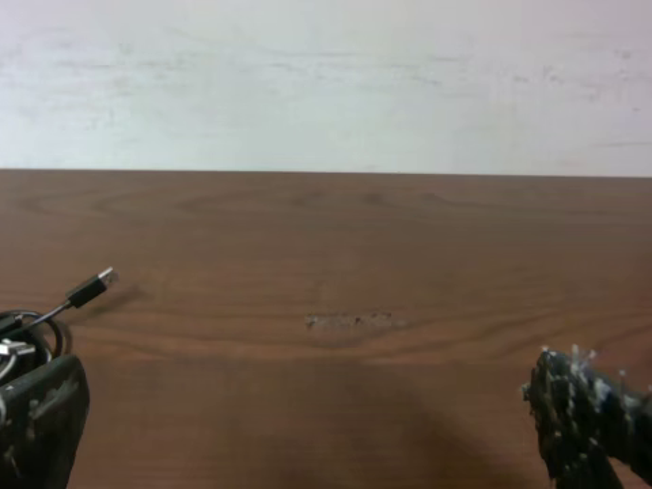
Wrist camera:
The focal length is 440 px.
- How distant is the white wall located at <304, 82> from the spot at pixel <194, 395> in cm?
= 40.2
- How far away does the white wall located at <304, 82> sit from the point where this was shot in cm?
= 54.6
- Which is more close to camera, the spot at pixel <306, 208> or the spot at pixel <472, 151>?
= spot at pixel <306, 208>
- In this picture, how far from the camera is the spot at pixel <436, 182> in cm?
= 59.3
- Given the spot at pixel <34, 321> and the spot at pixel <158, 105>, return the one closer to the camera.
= spot at pixel <34, 321>
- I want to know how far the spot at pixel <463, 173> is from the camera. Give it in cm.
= 61.6
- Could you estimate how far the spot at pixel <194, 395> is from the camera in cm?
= 29.0
